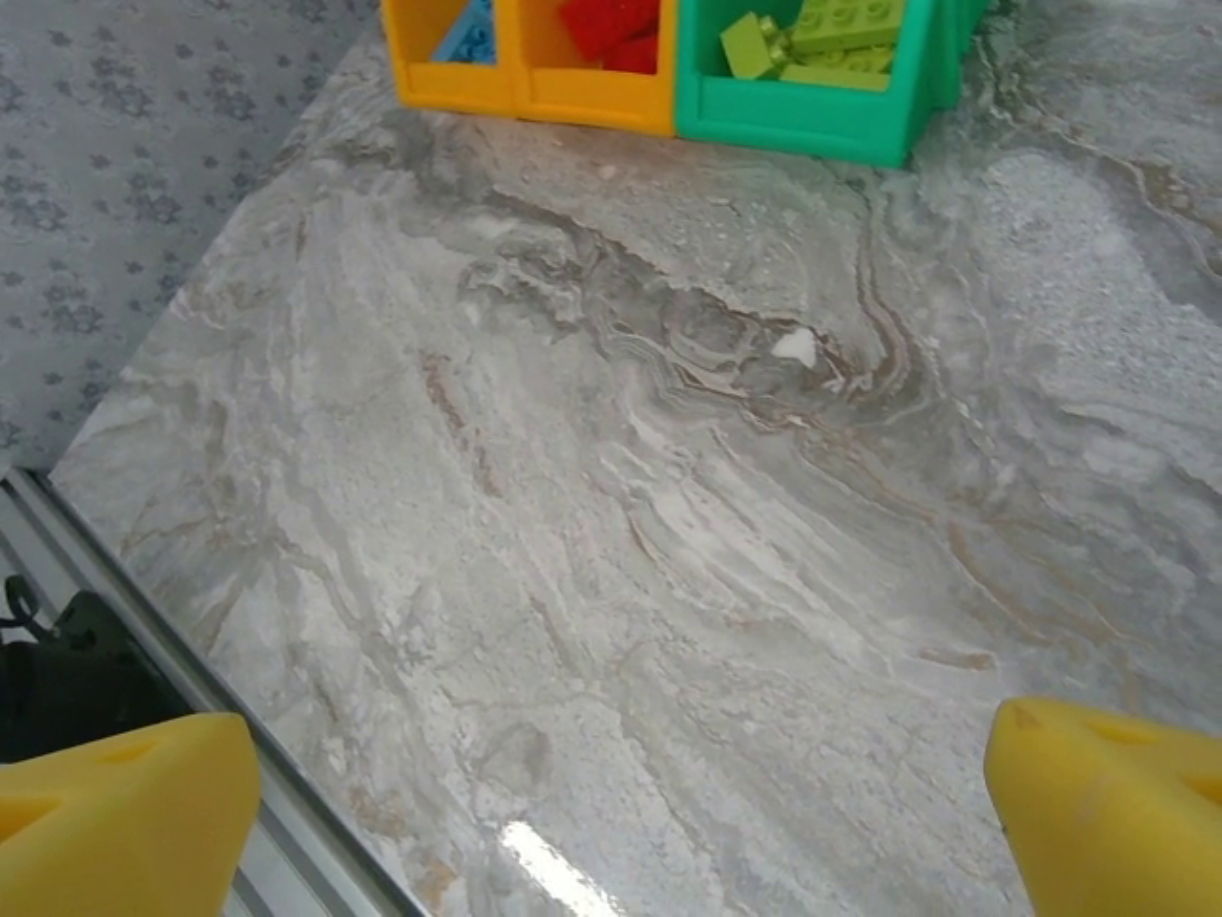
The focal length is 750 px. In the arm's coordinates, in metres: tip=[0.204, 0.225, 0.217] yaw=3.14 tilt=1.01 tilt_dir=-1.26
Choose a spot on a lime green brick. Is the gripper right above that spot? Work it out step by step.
Lime green brick: pixel (753, 42)
Spot straight below the gripper: (879, 811)
Gap right in the picture ≈ 0.010 m (as if seen from straight overhead; perspective puts the point's pixel left of the landing spot)
Gap up in the picture ≈ 0.335 m
Picture right, in the arm's axes = (cos(yaw), sin(yaw)) = (cos(3.14), sin(3.14)) = (-1.000, 0.002)
Picture up, in the arm's axes = (-sin(yaw), cos(yaw)) = (-0.002, -1.000)
Move = gap right × picture right + gap up × picture up = 0.010 × (-1.000, 0.002) + 0.335 × (-0.002, -1.000) = (-0.011, -0.335) m
New position = tip + move = (0.204, 0.225) + (-0.011, -0.335) = (0.193, -0.110) m
Distance to move = √((-0.011)² + (-0.335)²) = 0.335 m
Lined up (within 0.02 m)? 0.335 ≥ 0.02, so no
